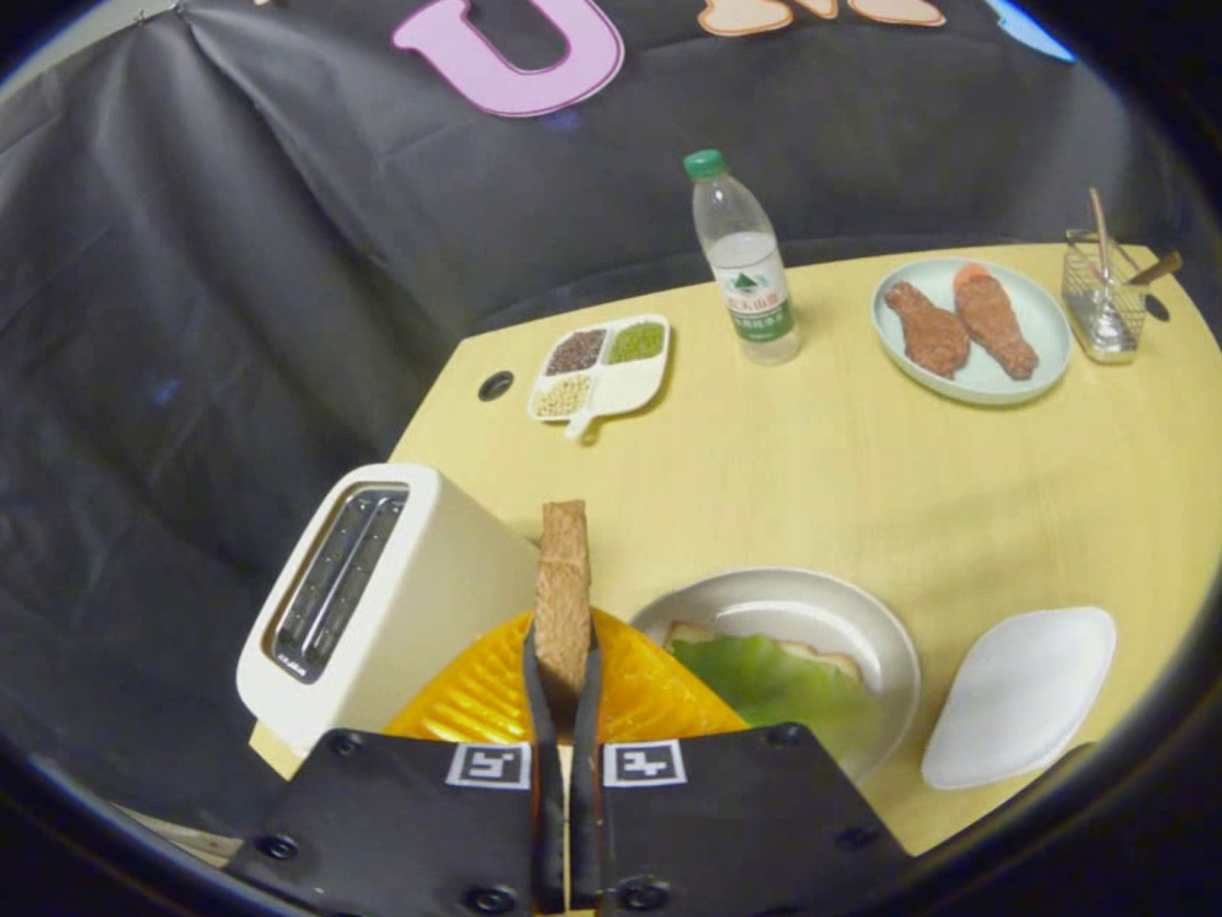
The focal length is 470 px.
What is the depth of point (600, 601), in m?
0.341
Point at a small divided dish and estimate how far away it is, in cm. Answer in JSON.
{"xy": [585, 388], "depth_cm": 49.8}
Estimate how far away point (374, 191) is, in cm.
61.9
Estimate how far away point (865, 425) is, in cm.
33.4
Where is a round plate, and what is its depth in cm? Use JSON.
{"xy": [970, 388], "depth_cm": 26.9}
